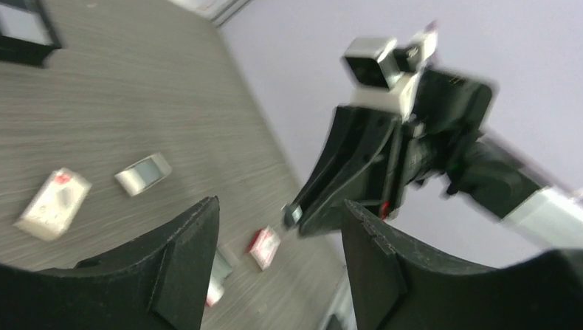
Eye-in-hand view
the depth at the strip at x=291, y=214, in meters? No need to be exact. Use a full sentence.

The distance between the lens and the strip at x=291, y=214 is 0.25 metres.

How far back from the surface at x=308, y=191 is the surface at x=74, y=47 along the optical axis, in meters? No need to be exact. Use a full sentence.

From the viewpoint, the surface at x=74, y=47 is farther than the surface at x=308, y=191 by approximately 0.10 metres.

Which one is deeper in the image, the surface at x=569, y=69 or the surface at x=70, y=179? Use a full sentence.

For the surface at x=70, y=179 versus the surface at x=569, y=69, the deeper object is the surface at x=569, y=69.

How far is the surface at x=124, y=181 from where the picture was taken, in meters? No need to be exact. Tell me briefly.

The camera depth at the surface at x=124, y=181 is 0.34 metres.

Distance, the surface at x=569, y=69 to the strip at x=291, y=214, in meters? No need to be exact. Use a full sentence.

The distance separating the surface at x=569, y=69 and the strip at x=291, y=214 is roughly 0.66 metres.

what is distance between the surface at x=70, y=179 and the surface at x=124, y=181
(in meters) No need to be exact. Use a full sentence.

A straight line from the surface at x=70, y=179 to the surface at x=124, y=181 would be 0.06 metres long.

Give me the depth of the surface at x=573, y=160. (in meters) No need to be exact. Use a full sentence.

The distance between the lens and the surface at x=573, y=160 is 0.61 metres.

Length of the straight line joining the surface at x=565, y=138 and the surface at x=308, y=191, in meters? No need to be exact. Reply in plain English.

Straight-line distance, the surface at x=565, y=138 to the surface at x=308, y=191: 0.62 metres.

